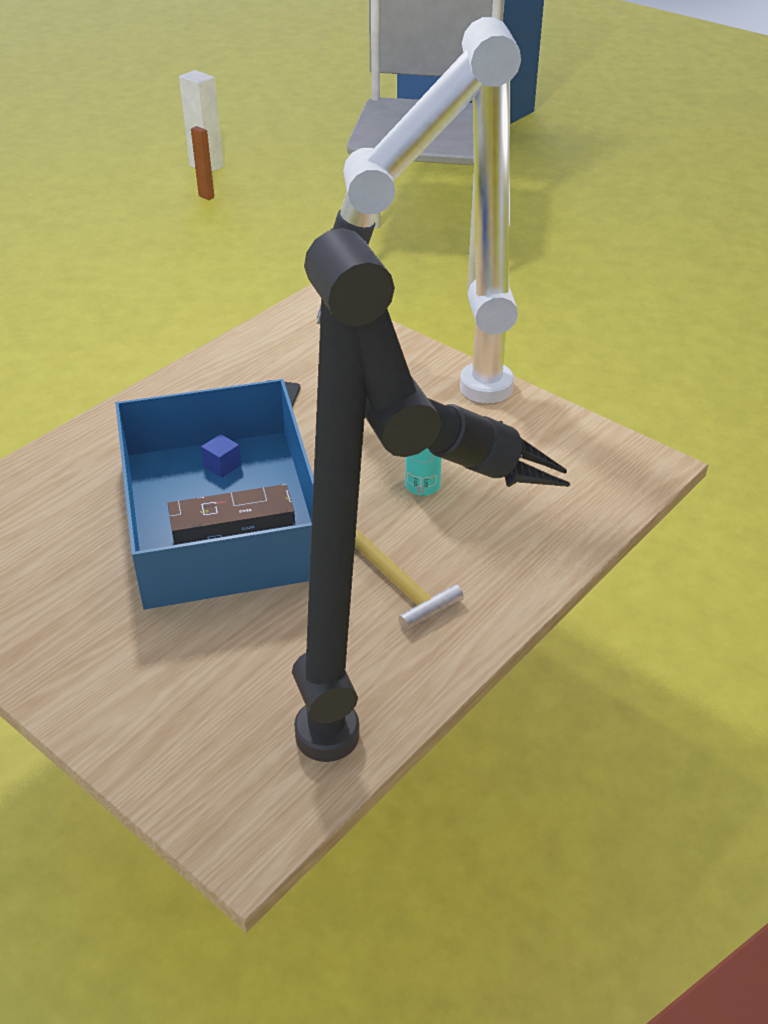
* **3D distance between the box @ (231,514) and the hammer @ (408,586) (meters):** 0.3
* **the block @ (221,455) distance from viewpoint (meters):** 2.0
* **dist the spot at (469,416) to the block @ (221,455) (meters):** 0.8
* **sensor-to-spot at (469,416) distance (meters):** 1.3
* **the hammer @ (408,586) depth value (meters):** 1.8
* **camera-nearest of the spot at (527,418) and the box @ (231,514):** box @ (231,514)
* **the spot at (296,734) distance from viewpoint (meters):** 1.5
